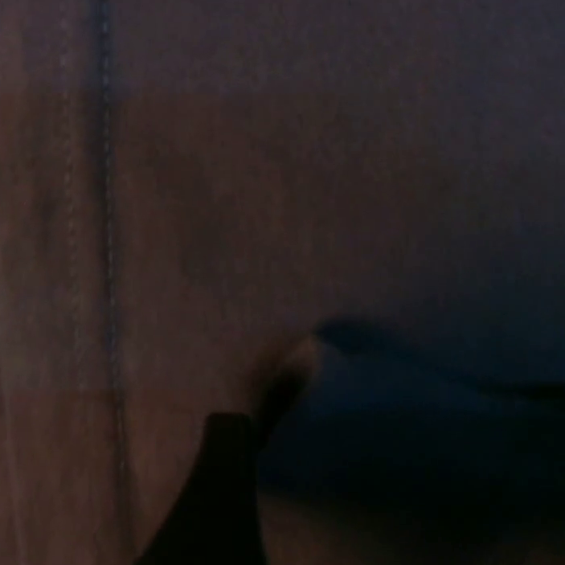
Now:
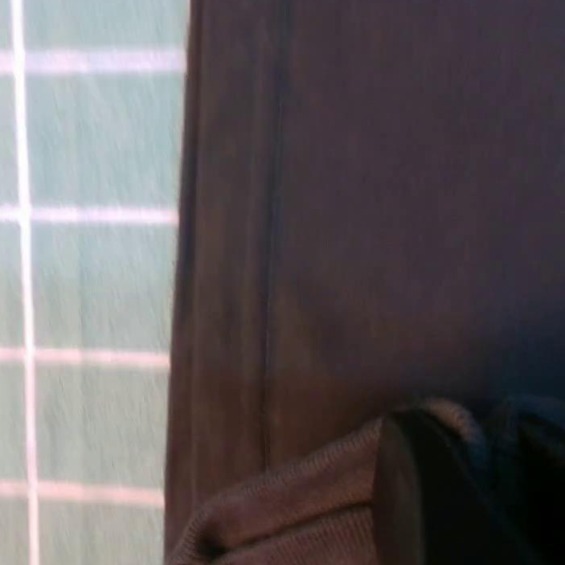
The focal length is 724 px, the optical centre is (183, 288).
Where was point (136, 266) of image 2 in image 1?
out of view
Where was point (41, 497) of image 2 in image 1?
out of view
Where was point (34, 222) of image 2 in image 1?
out of view
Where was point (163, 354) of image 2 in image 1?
out of view
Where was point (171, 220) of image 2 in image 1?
out of view
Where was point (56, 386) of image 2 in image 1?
out of view
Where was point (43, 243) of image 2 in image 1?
out of view
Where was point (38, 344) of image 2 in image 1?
out of view
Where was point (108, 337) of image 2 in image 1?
out of view
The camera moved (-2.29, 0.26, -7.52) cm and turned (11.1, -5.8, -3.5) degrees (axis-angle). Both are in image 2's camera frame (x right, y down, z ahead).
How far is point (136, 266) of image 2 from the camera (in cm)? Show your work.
In image 1: out of view, so can't triangulate
Estimated depth ≈ 20.3 cm
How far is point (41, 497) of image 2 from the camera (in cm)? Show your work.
In image 1: out of view, so can't triangulate
Estimated depth ≈ 21.8 cm
